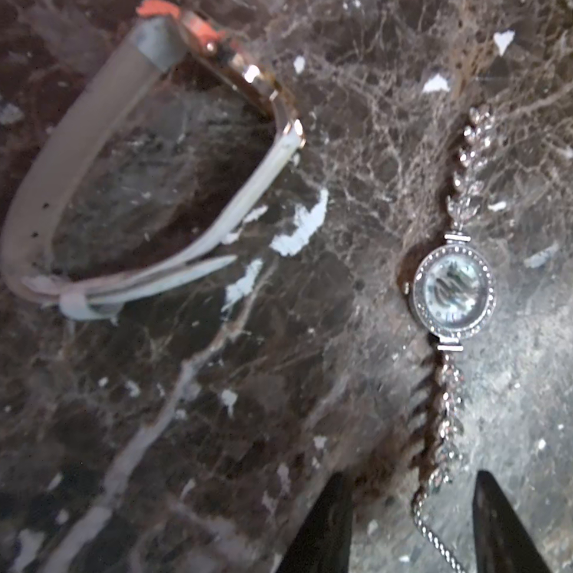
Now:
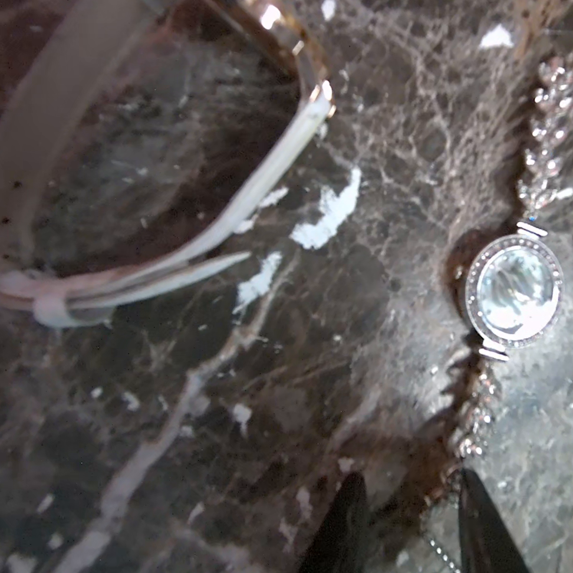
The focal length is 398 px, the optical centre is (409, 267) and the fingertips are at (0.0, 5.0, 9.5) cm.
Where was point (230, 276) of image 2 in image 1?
[219, 280]
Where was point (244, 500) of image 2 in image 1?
[230, 476]
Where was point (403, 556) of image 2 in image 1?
[373, 525]
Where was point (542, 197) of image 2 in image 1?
[465, 212]
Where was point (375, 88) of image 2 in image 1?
[338, 125]
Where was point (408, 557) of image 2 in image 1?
[377, 525]
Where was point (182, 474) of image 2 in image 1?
[176, 453]
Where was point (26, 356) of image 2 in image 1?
[43, 351]
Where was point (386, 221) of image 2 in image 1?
[350, 231]
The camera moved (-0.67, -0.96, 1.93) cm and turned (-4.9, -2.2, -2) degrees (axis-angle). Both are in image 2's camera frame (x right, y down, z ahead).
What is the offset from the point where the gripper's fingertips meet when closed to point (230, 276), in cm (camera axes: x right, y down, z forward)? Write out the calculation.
Match in image 1: (219, 280)
Lens distortion: small
With the camera's turn undone = (219, 280) rotated by (4.9, 2.2, 2) degrees = (237, 240)
Disparity in y = 240 - 276 = -36 px
Pixels from centre = 240 - 267 = -27 px
Depth = (focal length × move down - pixels from centre × move ahead) / disparity = (398 × (-0.96) - (-27) × 1.93) / (-36) = (-382.08 - (-52.11)) / (-36) = -329.97 / (-36) = 9.2 cm
Right of the camera = (x - centre x) × depth / focal length = (230 - 409) × 9.2 / 398 = -4.1 cm
Down from the camera = (y - centre y) × depth / focal length = (276 - 267) × 9.2 / 398 = 0.2 cm
Offset = (right, down, depth) - fingertips = (-4.1, 0.2, 9.2) - (0.0, 5.0, 9.5) = (-4.1, -4.8, -0.3) cm
Is that point where the fingertips would close? no
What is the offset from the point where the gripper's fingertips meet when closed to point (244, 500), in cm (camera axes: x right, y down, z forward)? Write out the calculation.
Match in image 1: (230, 476)
Lens distortion: small
With the camera's turn undone = (230, 476) rotated by (4.9, 2.2, 2) degrees = (248, 426)
Disparity in y = 426 - 500 = -74 px
Pixels from centre = 426 - 267 = 159 px
Depth = (focal length × move down - pixels from centre × move ahead) / disparity = (398 × (-0.96) - 159 × 1.93) / (-74) = (-382.08 - 306.87) / (-74) = -688.95 / (-74) = 9.3 cm
Right of the camera ≈ -3.9 cm
Down from the camera ≈ 5.1 cm
Offset = (right, down, depth) - fingertips = (-3.9, 5.1, 9.3) - (0.0, 5.0, 9.5) = (-3.9, 0.1, -0.2) cm
Is that point where the fingertips would close? maybe
